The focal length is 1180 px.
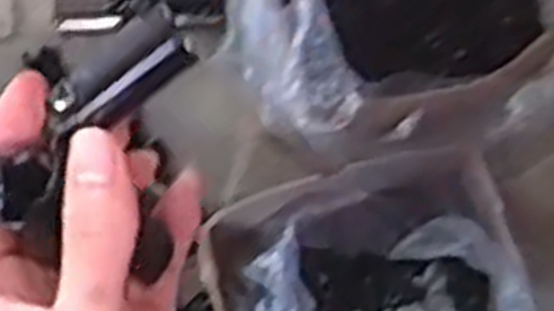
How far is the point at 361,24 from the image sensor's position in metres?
0.92

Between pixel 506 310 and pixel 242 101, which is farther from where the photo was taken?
pixel 242 101

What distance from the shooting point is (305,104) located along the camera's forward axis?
2.711 ft

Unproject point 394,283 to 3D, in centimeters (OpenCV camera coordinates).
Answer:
(8.8, 9.6, 88.6)

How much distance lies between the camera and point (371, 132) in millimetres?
838

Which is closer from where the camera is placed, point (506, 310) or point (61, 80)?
point (506, 310)

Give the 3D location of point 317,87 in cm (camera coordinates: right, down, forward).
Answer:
(2.8, -4.7, 82.0)

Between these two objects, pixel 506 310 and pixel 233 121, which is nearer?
pixel 506 310

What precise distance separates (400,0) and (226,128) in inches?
6.47

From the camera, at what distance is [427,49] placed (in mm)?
918

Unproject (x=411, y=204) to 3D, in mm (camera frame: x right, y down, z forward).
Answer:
(100, 37, 875)

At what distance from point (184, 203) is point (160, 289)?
32 mm

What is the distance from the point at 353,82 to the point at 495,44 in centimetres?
15.5

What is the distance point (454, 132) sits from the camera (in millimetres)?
834

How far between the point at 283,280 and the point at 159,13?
255mm

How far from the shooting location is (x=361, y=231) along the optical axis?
0.88 meters

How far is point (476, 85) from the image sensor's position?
846 millimetres

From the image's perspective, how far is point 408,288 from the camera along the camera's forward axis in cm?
88.5

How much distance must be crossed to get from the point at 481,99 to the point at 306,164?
5.50 inches

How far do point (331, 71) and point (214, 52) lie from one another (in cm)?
12.2

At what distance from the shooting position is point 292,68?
2.705 feet
